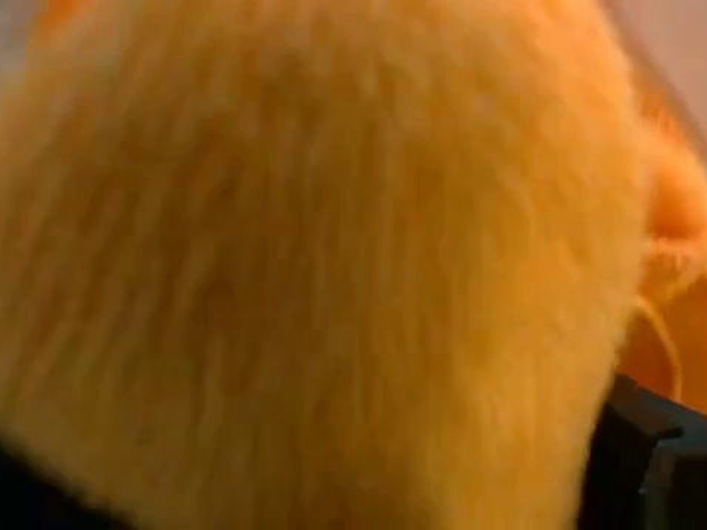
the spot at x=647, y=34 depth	15.2cm
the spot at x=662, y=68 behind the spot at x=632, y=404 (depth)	8.7cm
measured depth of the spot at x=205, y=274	4.9cm
